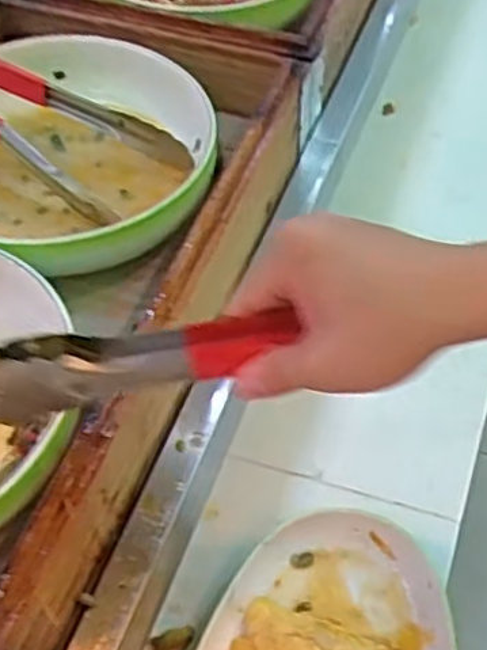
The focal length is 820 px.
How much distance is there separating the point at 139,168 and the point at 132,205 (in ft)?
0.15

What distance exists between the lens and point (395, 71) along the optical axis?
1016mm

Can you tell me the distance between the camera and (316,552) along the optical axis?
63.8 cm

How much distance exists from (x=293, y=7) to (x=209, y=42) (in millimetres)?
96

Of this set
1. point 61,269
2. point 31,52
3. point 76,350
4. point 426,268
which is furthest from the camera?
point 31,52

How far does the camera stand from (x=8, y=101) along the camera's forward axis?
0.72m

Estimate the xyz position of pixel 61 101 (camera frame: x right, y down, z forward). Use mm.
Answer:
(-145, -177, 700)

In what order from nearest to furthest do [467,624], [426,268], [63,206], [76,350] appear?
[426,268] < [76,350] < [63,206] < [467,624]

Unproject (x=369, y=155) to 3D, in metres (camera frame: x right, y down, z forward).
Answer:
(0.137, -0.180, 0.903)

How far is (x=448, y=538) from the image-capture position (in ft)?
2.12

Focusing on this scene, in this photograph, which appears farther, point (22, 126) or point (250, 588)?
point (22, 126)

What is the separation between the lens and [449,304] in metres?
0.34

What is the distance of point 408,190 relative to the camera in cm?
90.5

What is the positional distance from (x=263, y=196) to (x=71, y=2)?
0.810 ft

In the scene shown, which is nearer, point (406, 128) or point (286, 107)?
point (286, 107)

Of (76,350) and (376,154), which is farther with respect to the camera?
(376,154)

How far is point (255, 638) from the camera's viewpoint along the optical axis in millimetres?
579

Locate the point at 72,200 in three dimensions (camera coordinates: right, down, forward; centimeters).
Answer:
(-12.9, -9.3, 65.0)

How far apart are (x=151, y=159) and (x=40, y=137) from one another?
0.10 m

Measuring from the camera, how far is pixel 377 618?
1.985ft

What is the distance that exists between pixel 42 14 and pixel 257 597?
0.53 meters

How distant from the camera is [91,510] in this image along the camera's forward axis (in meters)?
0.49

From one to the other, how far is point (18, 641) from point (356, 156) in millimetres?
629
